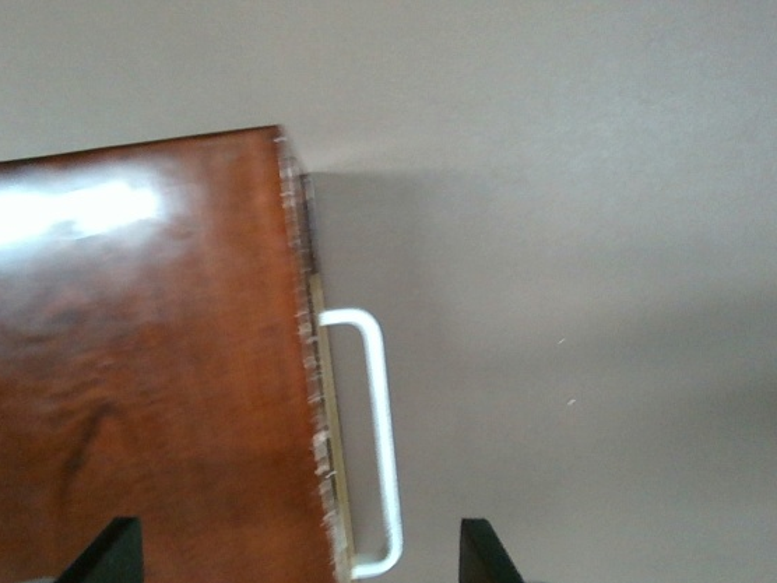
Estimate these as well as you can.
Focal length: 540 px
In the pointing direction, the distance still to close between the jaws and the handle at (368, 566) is 32.6 cm.
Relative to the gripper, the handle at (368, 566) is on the right.
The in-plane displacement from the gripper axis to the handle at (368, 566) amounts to 4.1 cm to the right and 17.7 cm down.
